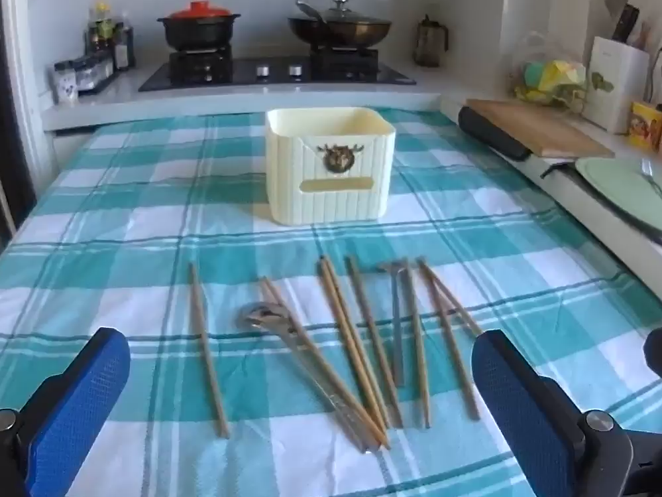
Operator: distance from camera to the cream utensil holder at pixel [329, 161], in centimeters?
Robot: Somewhere near 50.5 centimeters.
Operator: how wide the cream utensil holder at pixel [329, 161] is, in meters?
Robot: About 0.162 meters, judging by the image.
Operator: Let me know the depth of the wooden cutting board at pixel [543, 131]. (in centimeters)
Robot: Approximately 71.7 centimeters.
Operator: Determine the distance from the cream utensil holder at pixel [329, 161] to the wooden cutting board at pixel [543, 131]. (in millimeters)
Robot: I'd say 516 millimeters.
